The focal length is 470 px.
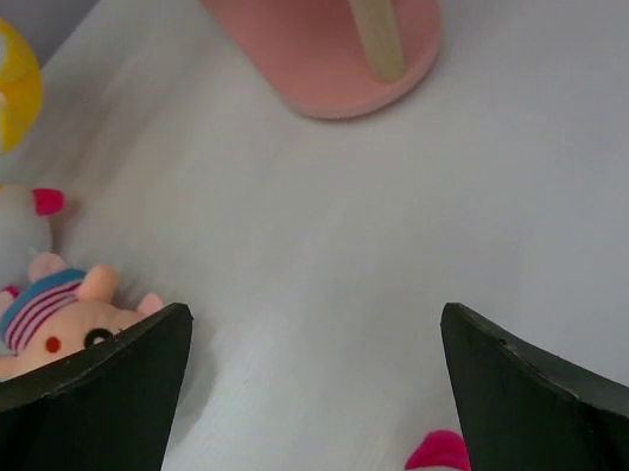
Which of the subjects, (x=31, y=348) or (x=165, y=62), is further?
(x=165, y=62)

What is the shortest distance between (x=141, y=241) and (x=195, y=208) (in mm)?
64

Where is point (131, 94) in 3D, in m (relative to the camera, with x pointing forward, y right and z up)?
(0.571, -0.221, 0.171)

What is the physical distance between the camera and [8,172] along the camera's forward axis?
1.922 ft

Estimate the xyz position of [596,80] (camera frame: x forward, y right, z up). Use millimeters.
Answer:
(378, 233, 129)

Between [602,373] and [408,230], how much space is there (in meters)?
0.17

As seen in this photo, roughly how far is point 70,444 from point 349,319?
29.3 cm

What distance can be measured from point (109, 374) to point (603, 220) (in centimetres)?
34.7

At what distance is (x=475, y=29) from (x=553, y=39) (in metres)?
0.07

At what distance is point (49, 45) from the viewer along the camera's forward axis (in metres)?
0.70

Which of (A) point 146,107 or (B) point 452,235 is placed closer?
(B) point 452,235

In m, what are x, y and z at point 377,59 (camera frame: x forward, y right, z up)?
(0.396, 0.054, 0.149)

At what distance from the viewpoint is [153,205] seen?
0.48 m

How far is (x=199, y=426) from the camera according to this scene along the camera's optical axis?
1.201 ft

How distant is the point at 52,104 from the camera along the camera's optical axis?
0.61 metres

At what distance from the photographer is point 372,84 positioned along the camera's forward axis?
16.54 inches

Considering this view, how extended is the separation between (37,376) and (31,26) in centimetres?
79.0

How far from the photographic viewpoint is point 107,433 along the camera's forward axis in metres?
0.09

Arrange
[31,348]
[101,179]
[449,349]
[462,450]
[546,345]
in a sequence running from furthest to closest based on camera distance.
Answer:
[101,179] → [31,348] → [546,345] → [462,450] → [449,349]

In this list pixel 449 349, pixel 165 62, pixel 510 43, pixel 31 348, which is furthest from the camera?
pixel 165 62

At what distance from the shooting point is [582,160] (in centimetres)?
35.3

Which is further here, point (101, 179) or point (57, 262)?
point (101, 179)

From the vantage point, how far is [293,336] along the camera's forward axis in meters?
0.37
